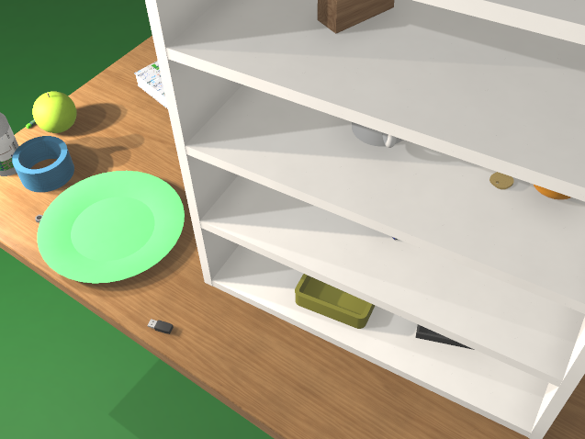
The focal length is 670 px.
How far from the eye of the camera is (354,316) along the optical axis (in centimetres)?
96.8

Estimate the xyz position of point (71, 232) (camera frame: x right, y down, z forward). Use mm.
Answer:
(-377, 23, 1131)

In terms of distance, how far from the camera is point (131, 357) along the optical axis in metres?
1.768

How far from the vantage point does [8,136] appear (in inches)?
46.59

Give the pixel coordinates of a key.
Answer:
(501,180)

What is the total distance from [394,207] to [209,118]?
0.884 feet

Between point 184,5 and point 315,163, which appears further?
point 315,163

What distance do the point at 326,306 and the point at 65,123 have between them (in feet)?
2.109

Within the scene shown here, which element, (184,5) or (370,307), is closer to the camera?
(184,5)

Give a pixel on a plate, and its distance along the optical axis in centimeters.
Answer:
[110,227], 113.8 centimeters

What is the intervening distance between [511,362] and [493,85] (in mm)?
332

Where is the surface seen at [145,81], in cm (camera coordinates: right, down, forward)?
(-29.8, -28.0, 135.2)

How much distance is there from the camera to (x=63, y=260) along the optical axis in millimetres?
1083

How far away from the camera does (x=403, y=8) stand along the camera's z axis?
753mm

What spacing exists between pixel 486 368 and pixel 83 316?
4.112 ft

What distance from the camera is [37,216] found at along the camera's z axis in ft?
3.786

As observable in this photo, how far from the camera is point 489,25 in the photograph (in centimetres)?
72.8

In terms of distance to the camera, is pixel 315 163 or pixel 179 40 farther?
pixel 315 163

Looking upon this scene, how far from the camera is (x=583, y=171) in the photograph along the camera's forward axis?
584 millimetres
